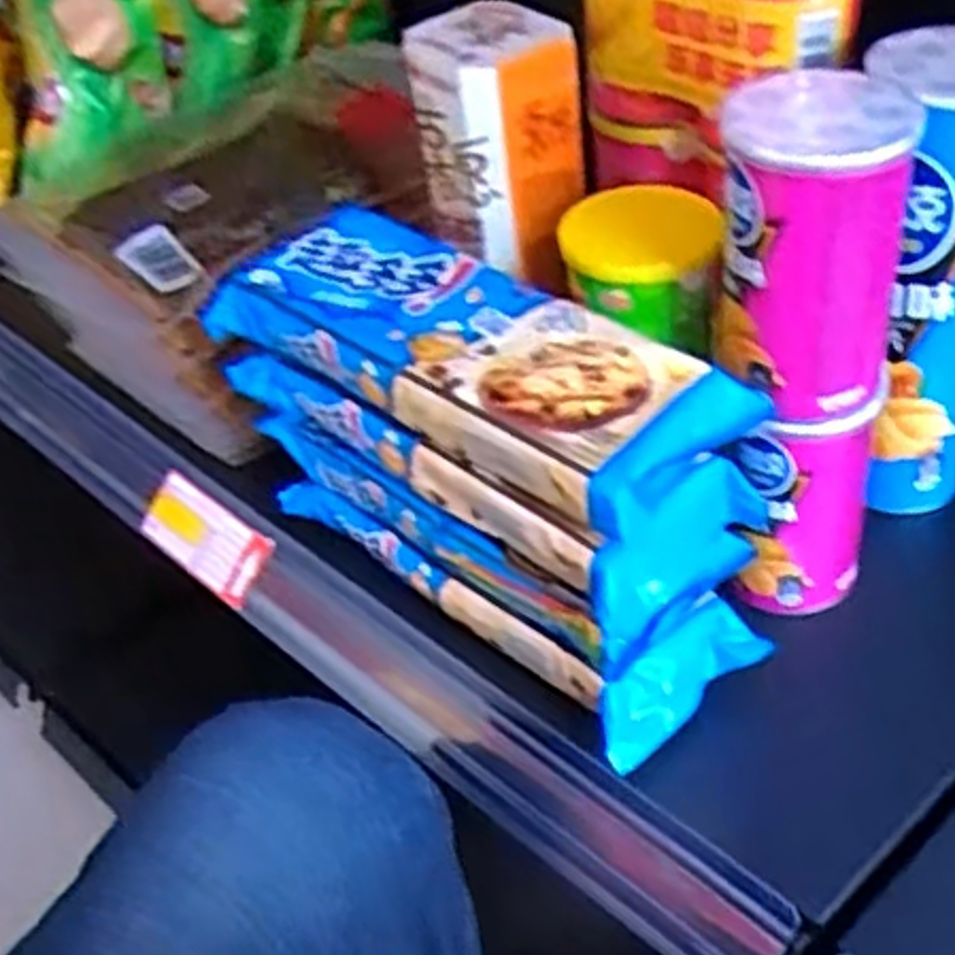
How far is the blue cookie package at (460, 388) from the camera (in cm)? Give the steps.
Endpoints: (206, 307), (770, 416)
True span ≈ 23.1 cm
Apparent span = √((770 - 206)² + (416 - 307)²) = 574 px
Focal length ≈ 1200 px
Depth = focal length × true span / apparent span = 1200 × 23.1 / 574 = 48.3 cm
